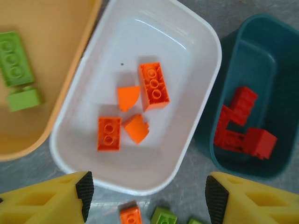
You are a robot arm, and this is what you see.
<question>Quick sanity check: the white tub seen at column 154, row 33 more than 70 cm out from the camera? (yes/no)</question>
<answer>no</answer>
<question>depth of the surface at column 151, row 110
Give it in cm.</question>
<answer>29 cm, roughly.</answer>
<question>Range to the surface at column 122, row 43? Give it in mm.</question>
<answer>Roughly 273 mm from the viewpoint.</answer>
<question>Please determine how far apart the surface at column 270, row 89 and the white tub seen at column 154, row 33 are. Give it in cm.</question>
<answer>About 25 cm apart.</answer>
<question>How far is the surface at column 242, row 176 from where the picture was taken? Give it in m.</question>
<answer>Roughly 0.27 m from the viewpoint.</answer>
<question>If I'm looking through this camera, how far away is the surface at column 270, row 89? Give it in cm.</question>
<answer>35 cm from the camera.</answer>
